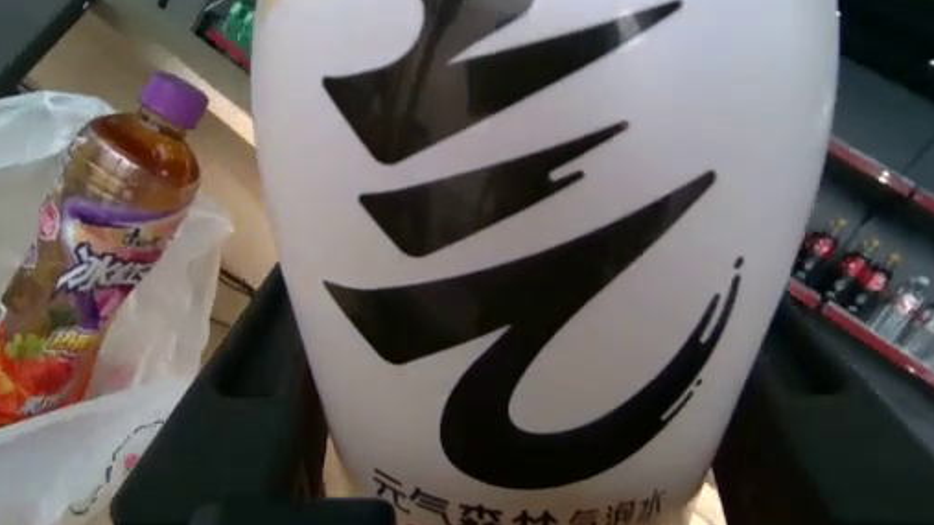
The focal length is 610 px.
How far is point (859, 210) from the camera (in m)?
1.87
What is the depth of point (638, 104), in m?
0.06
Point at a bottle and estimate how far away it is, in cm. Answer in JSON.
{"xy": [542, 221], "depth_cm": 5.9}
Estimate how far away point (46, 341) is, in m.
0.32
